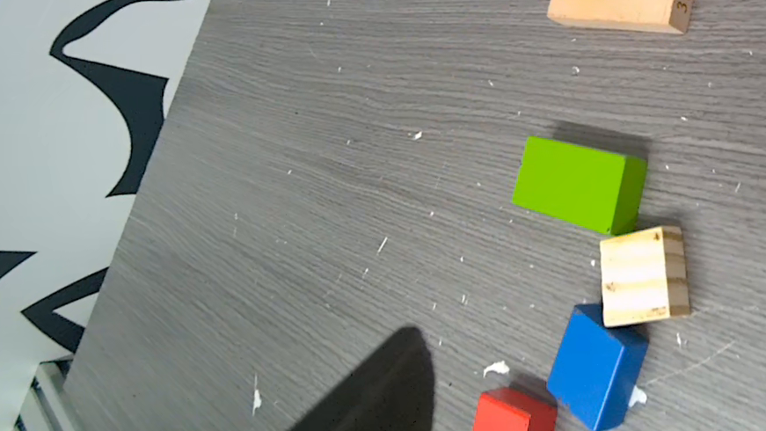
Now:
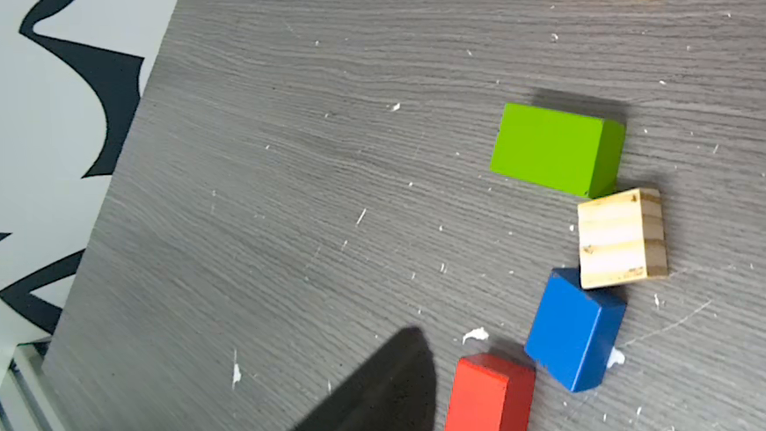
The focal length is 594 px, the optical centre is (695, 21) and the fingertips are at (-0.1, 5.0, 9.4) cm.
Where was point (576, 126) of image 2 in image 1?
[598, 161]
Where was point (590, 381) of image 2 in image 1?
[612, 420]
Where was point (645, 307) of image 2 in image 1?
[667, 346]
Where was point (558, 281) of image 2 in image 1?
[580, 317]
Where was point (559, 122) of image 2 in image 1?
[581, 157]
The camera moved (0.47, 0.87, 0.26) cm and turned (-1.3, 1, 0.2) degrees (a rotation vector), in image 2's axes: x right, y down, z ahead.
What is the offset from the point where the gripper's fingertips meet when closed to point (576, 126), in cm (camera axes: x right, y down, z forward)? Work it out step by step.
Match in image 1: (598, 161)
Lens distortion: small, but non-square pixels can throw off triangulation
Estimated depth ~ 24.2 cm
Right of the camera ~ -4.9 cm
Down from the camera ~ 4.0 cm
Offset = (right, down, depth) - fingertips = (-4.9, 4.0, 24.2) - (-0.1, 5.0, 9.4) = (-4.8, -1.0, 14.8) cm
Would closing now pinch that exact spot? no
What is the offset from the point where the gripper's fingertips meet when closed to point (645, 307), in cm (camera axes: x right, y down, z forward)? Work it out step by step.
Match in image 1: (667, 346)
Lens distortion: small, but non-square pixels can throw off triangulation
Estimated depth ~ 21.9 cm
Right of the camera ~ -1.8 cm
Down from the camera ~ 9.9 cm
Offset = (right, down, depth) - fingertips = (-1.8, 9.9, 21.9) - (-0.1, 5.0, 9.4) = (-1.7, 4.9, 12.5) cm
Would closing now pinch that exact spot? no
